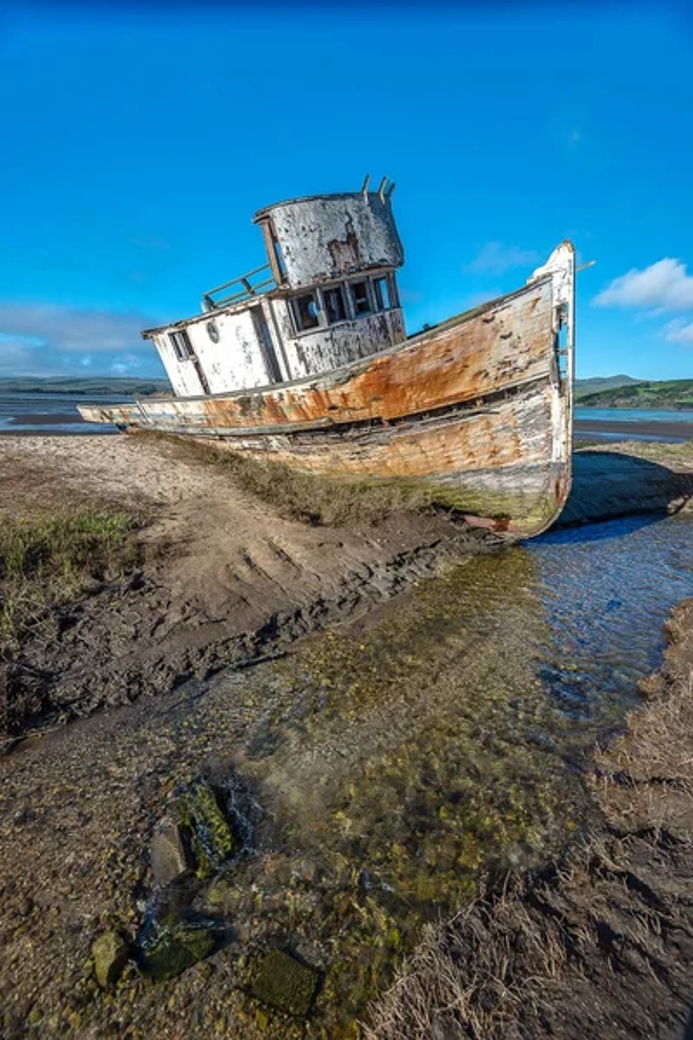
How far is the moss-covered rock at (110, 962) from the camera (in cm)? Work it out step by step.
Opposite edges: (107, 929), (107, 988)
True size ≈ 29.0 cm
Apparent size = 988 − 929 = 59 px
Focal length ≈ 440 px
Distance = focal length × true size / apparent size = 440 × 29.0 / 59 = 216.3 cm
